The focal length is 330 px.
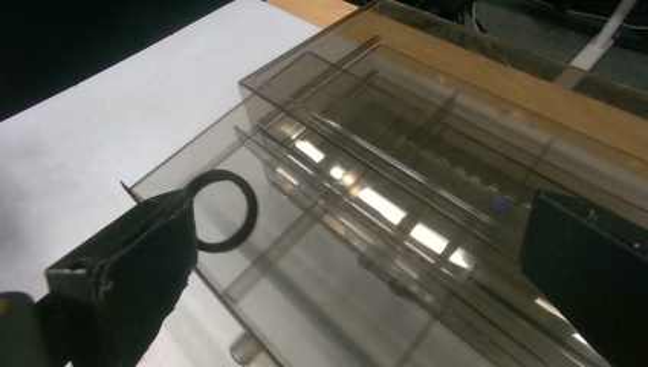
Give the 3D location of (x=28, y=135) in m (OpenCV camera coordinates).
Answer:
(-0.294, -0.048, 0.329)

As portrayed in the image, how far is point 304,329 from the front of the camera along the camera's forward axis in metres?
0.21

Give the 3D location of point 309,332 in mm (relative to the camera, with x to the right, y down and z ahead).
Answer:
(-9, 95, 210)

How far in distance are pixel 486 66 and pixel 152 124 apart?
299mm

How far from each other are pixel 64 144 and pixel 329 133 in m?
0.29

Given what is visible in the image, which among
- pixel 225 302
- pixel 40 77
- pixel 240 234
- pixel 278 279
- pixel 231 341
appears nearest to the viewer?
pixel 225 302

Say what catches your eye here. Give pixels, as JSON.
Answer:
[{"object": "ring", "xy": [230, 210]}]

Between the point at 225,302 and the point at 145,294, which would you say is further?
the point at 225,302

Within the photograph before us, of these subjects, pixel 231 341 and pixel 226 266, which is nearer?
pixel 231 341

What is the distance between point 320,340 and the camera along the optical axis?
0.680ft

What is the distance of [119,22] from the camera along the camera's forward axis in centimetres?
47.4

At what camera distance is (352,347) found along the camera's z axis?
20.4 cm

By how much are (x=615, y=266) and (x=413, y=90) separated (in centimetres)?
21.8

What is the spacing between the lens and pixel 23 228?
0.27 m

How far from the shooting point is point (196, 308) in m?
0.22

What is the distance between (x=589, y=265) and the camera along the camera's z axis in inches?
2.72

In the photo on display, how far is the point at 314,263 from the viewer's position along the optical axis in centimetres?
23.6

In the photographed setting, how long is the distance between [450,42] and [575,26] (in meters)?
1.71
